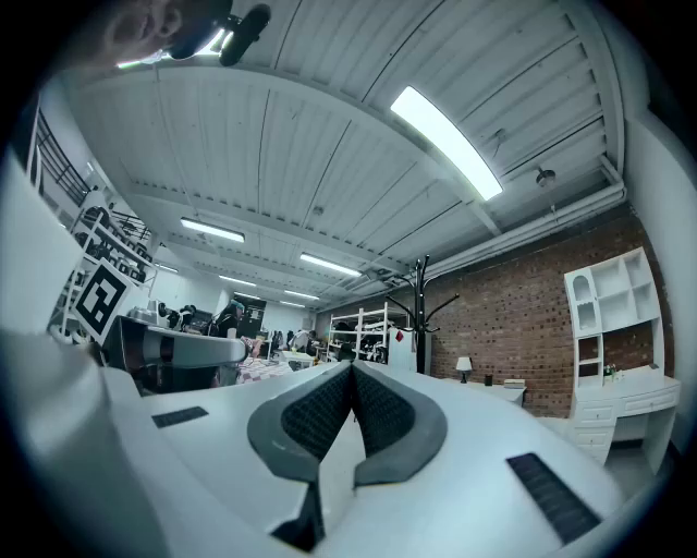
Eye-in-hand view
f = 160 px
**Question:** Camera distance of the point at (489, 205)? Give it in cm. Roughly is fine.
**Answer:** About 160 cm.

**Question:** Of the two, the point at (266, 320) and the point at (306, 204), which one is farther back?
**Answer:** The point at (266, 320).

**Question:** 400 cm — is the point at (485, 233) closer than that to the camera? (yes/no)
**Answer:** Yes.

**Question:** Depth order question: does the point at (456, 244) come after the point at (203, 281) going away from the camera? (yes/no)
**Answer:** No.

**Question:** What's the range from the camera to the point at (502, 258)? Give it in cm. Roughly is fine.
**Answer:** About 187 cm.

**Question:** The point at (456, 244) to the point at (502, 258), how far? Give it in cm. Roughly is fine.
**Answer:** About 78 cm.

